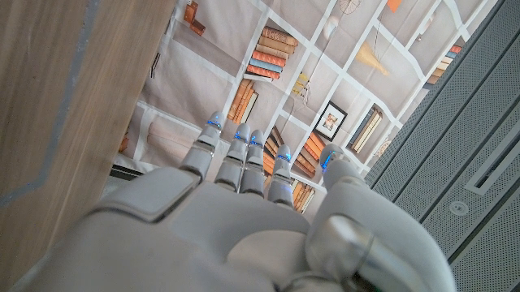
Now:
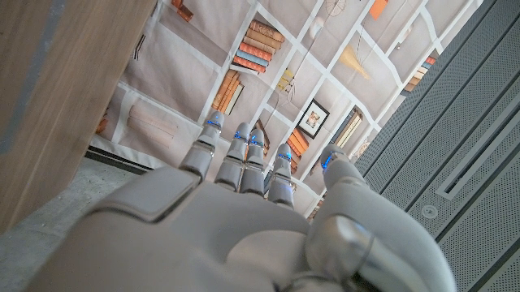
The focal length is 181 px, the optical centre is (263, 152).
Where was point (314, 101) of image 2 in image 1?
[330, 103]
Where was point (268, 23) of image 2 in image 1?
[280, 28]
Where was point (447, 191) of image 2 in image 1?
[478, 186]
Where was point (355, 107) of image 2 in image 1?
[374, 105]
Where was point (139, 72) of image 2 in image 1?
[156, 90]
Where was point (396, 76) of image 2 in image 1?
[418, 69]
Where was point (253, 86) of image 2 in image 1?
[268, 93]
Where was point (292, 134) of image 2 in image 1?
[309, 138]
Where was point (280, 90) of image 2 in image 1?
[295, 95]
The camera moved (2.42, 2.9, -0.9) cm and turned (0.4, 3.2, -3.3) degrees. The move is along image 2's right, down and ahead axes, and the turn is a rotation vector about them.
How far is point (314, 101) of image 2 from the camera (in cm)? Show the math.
In image 1: (330, 103)
Lens distortion: small
Corrected for the turn = (330, 103) rotated by (-0.4, -3.2, 3.3) degrees = (321, 109)
Parallax in y = 109 - 101 = 8 px, too small to triangulate
Depth by eye ≈ 64.9 cm
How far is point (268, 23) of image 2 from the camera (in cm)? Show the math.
In image 1: (280, 28)
Lens distortion: small, but non-square pixels can throw off triangulation
Depth by eye ≈ 52.9 cm
